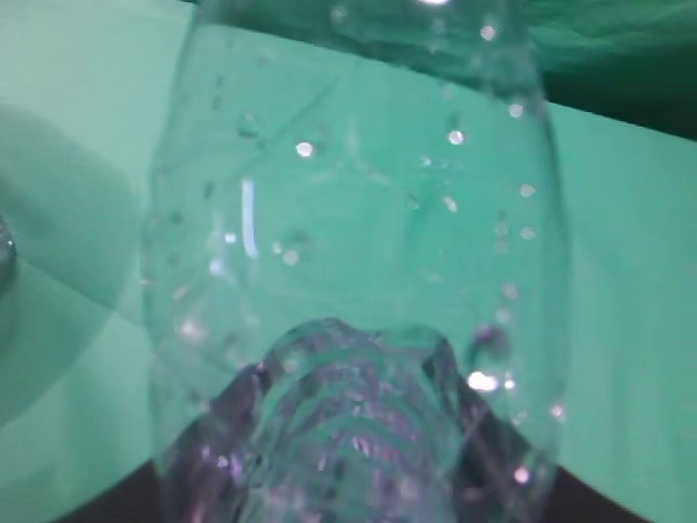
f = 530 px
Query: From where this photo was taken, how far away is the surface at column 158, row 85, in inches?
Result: About 21.4 inches.
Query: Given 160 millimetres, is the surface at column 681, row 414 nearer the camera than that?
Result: No.
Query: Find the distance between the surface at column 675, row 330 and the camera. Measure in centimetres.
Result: About 34.0 centimetres.
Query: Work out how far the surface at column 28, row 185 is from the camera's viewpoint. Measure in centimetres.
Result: About 43.5 centimetres.
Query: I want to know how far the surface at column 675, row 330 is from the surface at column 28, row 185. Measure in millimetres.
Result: About 485 millimetres.
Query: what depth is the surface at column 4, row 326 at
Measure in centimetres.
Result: About 34.4 centimetres.
